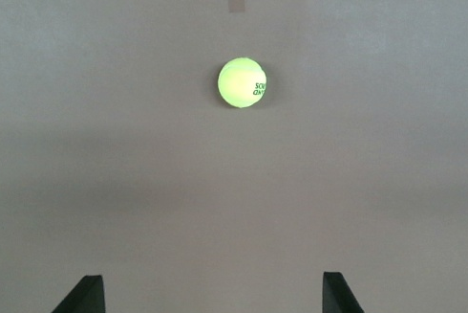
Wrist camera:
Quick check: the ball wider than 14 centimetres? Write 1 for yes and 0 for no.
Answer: 0
